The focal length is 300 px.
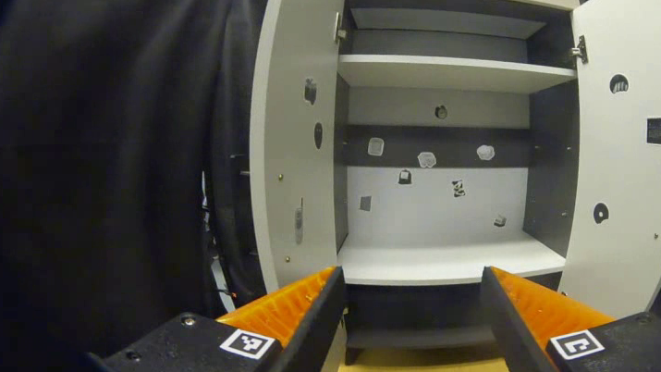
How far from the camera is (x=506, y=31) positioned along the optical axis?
0.536m

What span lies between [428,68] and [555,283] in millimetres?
578

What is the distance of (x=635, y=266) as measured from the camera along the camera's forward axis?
23.1cm

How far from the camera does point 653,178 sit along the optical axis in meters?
0.205

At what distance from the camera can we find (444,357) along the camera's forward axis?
1.987 ft

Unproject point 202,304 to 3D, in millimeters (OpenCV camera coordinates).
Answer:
(-414, 414, 781)

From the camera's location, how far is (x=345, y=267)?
0.570 metres

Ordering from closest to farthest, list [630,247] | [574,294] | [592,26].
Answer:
[630,247] → [592,26] → [574,294]

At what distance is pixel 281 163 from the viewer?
27.3 cm

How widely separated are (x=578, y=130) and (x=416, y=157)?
390mm

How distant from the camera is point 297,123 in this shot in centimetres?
30.6

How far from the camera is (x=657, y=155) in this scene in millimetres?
194

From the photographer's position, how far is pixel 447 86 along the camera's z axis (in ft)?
2.044

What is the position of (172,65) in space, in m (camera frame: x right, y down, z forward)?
(-0.415, -0.300, 0.602)

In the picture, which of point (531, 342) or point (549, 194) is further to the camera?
point (549, 194)

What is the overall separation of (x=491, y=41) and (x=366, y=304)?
870 millimetres

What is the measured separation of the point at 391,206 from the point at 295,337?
2.173ft

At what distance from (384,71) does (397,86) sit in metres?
0.156

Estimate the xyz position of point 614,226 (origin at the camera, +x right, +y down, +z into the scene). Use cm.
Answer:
(41.2, 9.5, 29.1)

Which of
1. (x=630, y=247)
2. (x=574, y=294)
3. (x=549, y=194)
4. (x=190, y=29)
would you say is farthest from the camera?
(x=190, y=29)

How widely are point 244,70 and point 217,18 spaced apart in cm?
21.1

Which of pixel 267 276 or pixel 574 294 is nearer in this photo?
pixel 267 276

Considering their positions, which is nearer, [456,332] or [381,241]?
[456,332]
